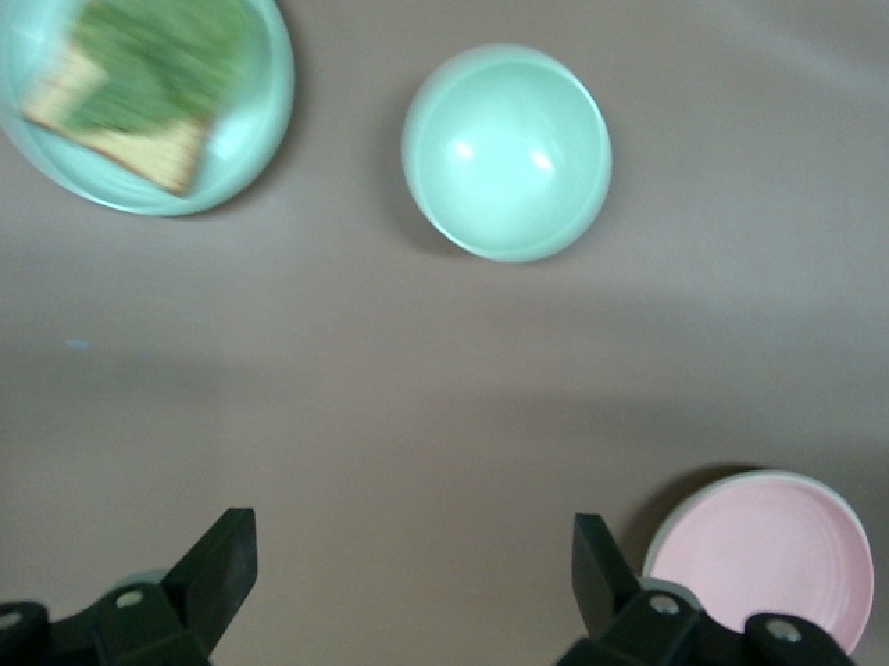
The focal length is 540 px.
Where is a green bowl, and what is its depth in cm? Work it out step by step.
Location: (507, 153)
Opposite edges: (429, 77), (584, 231)
Apparent size = sqrt((584 - 429)^2 + (231 - 77)^2) = 218 px
Real size: about 16.4 cm
Depth = focal length * real size / apparent size = 540 * 16.4 / 218 = 40.6 cm
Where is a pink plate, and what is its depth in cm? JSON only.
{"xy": [764, 555], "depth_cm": 45.8}
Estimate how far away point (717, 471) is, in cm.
45.8
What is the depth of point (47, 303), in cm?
41.1
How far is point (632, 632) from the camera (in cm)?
9.8
